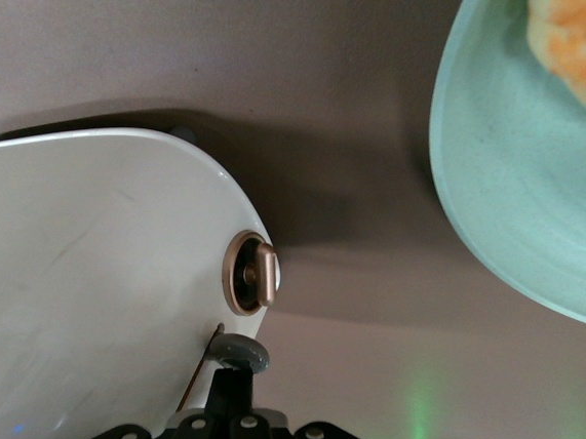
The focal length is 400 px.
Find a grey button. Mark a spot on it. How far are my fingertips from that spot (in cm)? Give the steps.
Where the fingertips would meet: at (237, 382), depth ≈ 15.5 cm
Grey button: at (241, 352), depth ≈ 15.1 cm
Forward = object depth - fingertip depth = 15.1 - 15.5 = -0.4 cm
Right of the fingertips ≈ 0.2 cm
Down from the fingertips ≈ -1.3 cm
Total distance = sqrt(forward^2 + right^2 + down^2) = sqrt((-0.4)^2 + 0.2^2 + (-1.3)^2) = 1.4 cm
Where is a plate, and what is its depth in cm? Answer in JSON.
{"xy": [504, 184], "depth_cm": 14.3}
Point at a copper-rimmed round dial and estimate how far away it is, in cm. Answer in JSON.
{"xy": [254, 271], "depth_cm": 18.3}
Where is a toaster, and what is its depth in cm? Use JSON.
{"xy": [83, 296], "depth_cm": 12.9}
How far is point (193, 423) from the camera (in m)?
0.108
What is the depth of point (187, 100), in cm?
17.6
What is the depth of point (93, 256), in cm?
13.7
